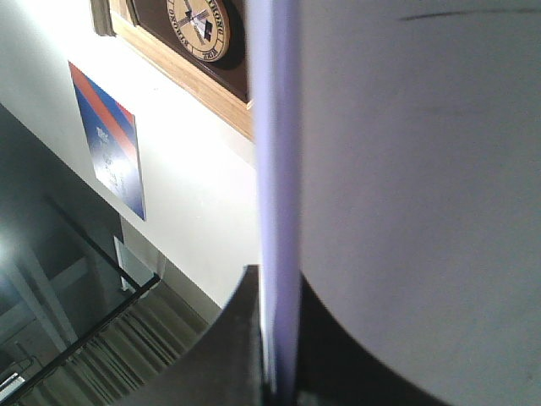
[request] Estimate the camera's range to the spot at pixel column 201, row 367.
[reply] 6.8 cm.
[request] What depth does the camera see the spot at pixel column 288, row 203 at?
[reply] 8.0 cm.
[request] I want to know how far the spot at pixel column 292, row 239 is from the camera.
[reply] 7.7 cm.
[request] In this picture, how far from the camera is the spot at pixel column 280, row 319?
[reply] 9.7 cm.
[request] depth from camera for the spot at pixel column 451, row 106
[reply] 37.8 cm.
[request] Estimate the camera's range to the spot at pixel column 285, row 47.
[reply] 8.7 cm.
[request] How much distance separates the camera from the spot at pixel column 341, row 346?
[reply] 7.7 cm.
